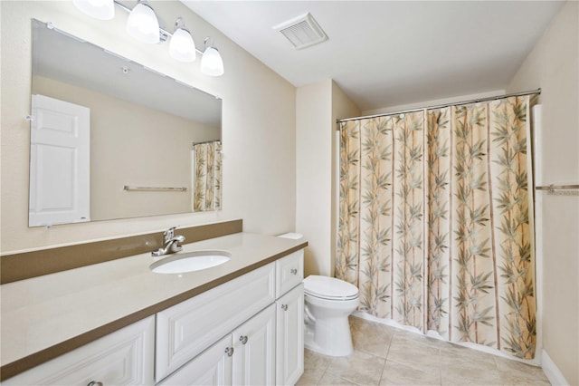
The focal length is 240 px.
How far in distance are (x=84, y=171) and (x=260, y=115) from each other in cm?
126

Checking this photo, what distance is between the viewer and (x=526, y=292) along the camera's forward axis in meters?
1.70

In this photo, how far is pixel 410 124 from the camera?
209 centimetres

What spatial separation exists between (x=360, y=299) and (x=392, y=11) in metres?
2.24

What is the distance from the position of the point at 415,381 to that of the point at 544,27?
2.40 m

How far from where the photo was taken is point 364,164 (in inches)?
90.2

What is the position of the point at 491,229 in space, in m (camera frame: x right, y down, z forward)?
(1.51, 0.27, 1.80)

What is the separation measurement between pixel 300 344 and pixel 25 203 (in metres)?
1.43

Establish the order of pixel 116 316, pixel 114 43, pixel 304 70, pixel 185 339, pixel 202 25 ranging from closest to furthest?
pixel 116 316
pixel 185 339
pixel 114 43
pixel 202 25
pixel 304 70

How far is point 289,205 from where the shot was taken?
7.84 ft

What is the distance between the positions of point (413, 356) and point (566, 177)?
4.91 feet

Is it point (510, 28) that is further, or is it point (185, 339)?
point (510, 28)

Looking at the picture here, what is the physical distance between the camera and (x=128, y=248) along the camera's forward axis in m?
1.09

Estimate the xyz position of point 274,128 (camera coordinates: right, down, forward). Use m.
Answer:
(-0.13, -0.57, 2.15)

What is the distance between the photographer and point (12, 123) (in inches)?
32.3

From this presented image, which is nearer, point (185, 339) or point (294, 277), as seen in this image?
point (185, 339)

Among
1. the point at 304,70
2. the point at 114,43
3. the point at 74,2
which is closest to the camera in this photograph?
the point at 74,2

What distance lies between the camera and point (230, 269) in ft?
3.06

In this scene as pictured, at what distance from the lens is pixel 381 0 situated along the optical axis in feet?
4.50

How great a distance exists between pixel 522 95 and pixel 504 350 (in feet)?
6.01

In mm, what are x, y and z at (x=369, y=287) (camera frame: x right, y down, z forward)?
(743, 878, 2248)

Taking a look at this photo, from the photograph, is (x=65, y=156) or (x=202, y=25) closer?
(x=65, y=156)

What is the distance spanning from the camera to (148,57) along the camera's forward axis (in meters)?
1.22
